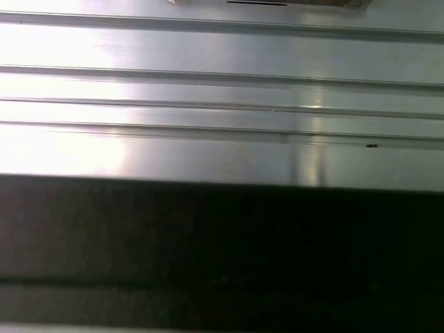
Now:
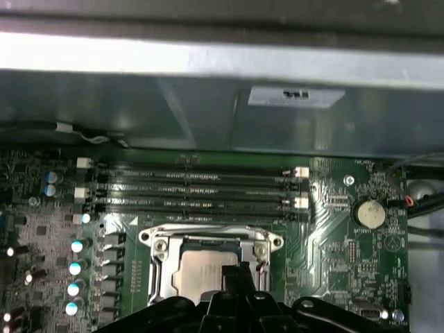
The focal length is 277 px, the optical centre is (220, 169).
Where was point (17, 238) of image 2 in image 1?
out of view
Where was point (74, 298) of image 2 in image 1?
out of view
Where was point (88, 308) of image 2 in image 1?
out of view
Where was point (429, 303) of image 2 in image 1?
out of view
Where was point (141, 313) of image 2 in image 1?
on the gripper
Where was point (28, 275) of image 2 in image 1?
out of view
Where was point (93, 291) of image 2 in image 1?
out of view
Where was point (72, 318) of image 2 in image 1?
out of view
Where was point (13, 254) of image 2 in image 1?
out of view
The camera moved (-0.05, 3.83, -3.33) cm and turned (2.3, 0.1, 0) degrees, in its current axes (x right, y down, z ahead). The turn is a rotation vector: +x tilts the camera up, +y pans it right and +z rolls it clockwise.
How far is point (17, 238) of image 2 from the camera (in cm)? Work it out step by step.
In image 1: out of view, so can't triangulate
Depth ≈ 19.4 cm
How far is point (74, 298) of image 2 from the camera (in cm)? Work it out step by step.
In image 1: out of view, so can't triangulate
Depth ≈ 18.9 cm
